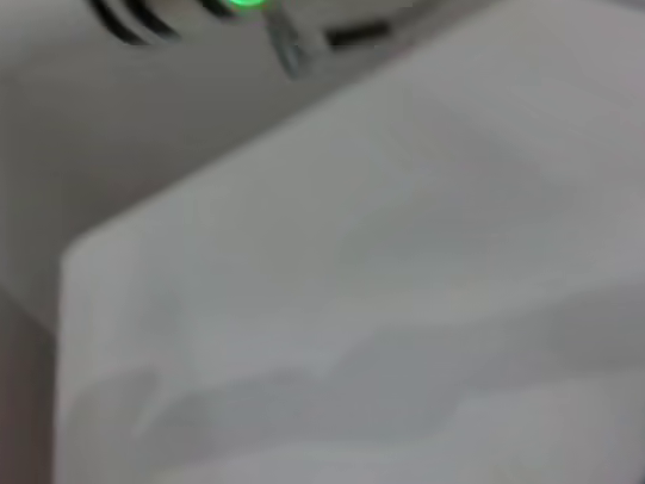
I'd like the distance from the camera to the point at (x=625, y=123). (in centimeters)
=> 48.7 cm
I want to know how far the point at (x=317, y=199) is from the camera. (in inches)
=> 23.5 in
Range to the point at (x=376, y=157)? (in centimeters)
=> 60.4 cm
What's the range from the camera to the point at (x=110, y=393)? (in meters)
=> 0.525 m
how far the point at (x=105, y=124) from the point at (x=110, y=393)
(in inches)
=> 47.2 in
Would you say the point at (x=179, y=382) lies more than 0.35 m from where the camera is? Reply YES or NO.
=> YES
